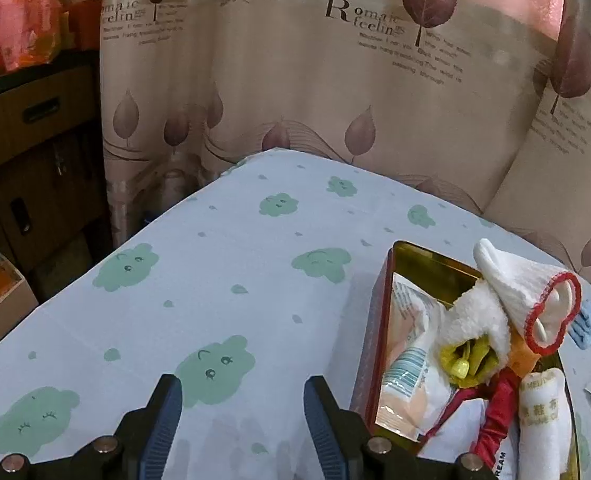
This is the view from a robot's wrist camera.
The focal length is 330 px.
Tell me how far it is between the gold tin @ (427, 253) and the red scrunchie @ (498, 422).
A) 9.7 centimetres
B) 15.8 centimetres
B)
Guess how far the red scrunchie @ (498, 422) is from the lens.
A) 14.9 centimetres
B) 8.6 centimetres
A)
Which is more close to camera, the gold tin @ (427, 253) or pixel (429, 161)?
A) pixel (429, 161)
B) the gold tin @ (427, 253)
B)
